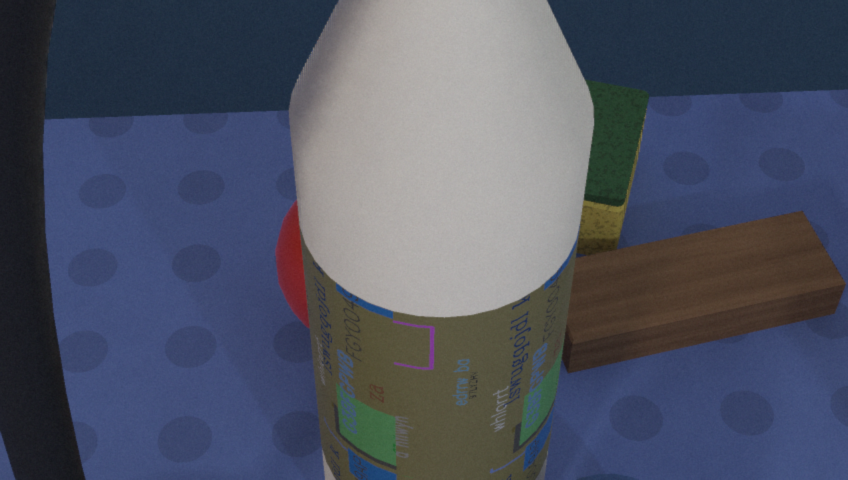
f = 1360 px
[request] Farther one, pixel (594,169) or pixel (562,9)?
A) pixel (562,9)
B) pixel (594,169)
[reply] A) pixel (562,9)
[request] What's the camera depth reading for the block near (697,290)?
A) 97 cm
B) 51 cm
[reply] B) 51 cm
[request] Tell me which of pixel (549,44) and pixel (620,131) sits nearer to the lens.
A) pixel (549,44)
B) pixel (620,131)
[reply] A) pixel (549,44)
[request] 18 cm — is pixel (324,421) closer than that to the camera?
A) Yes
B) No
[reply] B) No
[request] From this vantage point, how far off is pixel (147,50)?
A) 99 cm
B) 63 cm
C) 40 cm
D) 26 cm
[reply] A) 99 cm
